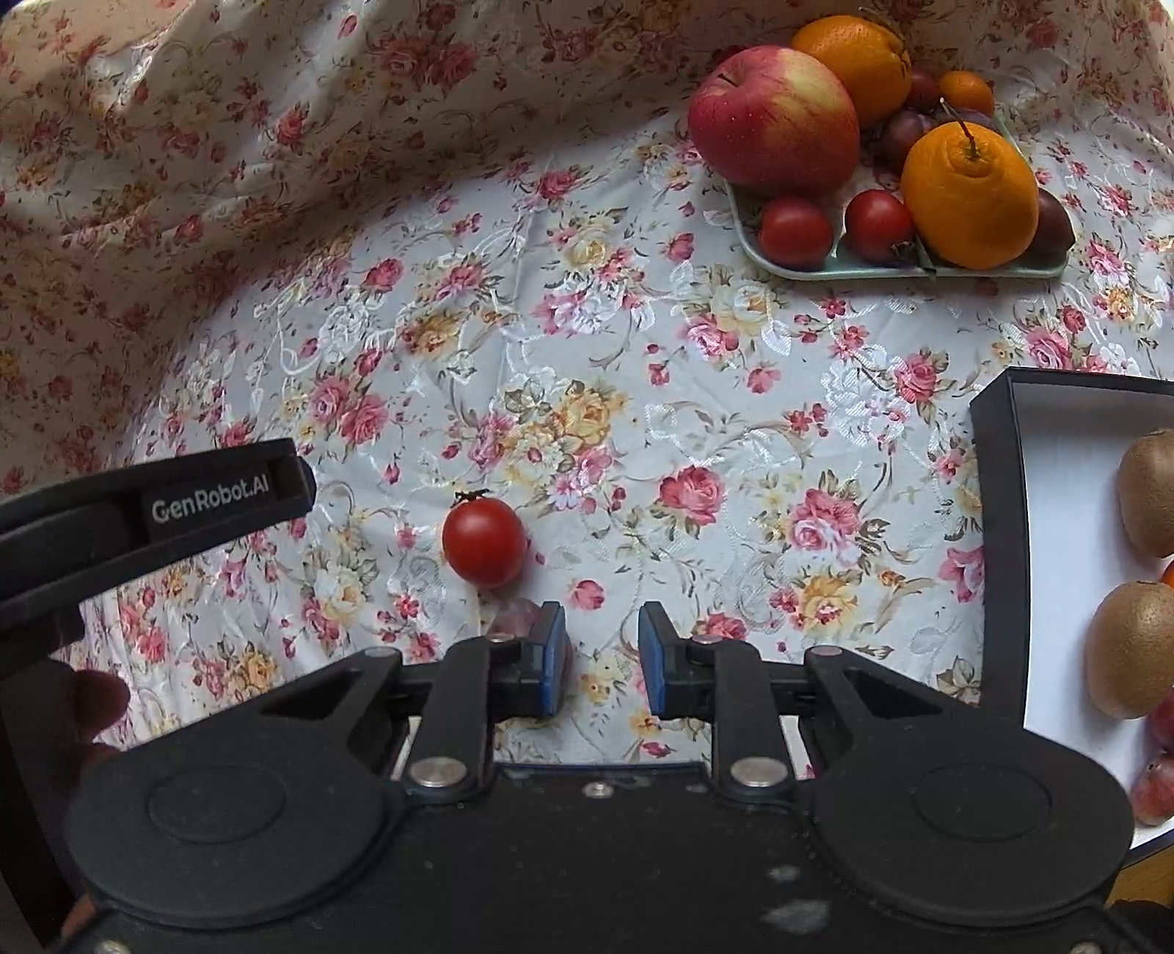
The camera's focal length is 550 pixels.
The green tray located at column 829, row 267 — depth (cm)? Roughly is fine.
About 22 cm.
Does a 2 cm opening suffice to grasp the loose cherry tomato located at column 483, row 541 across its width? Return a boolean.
false
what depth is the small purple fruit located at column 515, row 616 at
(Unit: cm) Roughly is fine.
Somewhere near 20 cm.
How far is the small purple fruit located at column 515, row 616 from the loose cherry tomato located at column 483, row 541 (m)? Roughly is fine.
About 0.03 m.
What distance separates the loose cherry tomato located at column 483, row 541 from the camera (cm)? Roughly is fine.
Looks like 20 cm.
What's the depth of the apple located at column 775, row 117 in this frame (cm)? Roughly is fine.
17 cm.
